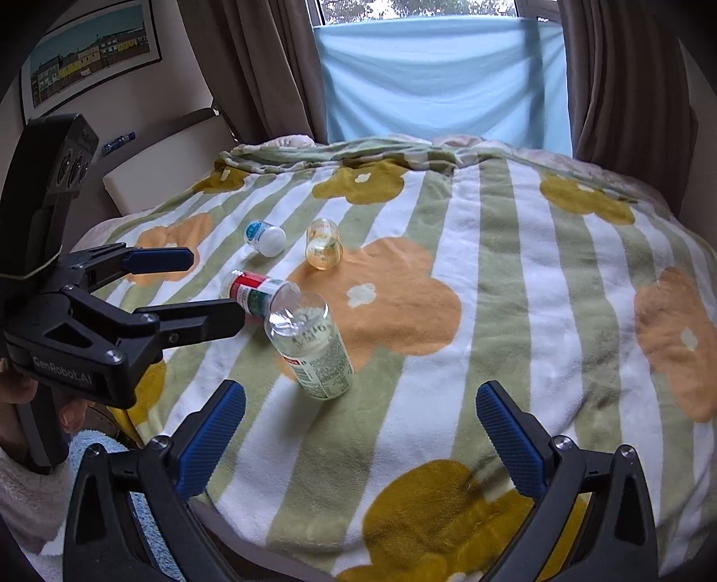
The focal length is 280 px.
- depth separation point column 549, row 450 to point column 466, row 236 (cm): 38.4
